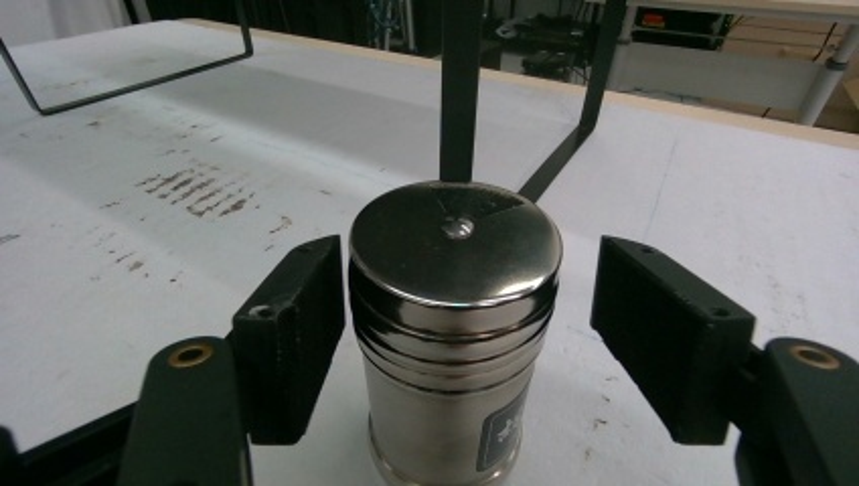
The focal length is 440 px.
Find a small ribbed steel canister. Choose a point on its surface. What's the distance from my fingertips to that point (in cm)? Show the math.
Where the fingertips would meet: at (463, 267), depth ≈ 11.2 cm
Small ribbed steel canister: at (454, 244), depth ≈ 6.9 cm
Ahead = object depth - fingertip depth = 6.9 - 11.2 = -4.3 cm
Right of the fingertips ≈ -0.5 cm
Down from the fingertips ≈ -0.6 cm
Total distance = sqrt(ahead^2 + right^2 + down^2) = sqrt((-4.3)^2 + (-0.5)^2 + (-0.6)^2) = 4.4 cm
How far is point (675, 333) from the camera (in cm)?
7.3
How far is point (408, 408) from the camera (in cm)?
7.5
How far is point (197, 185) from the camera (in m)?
0.249
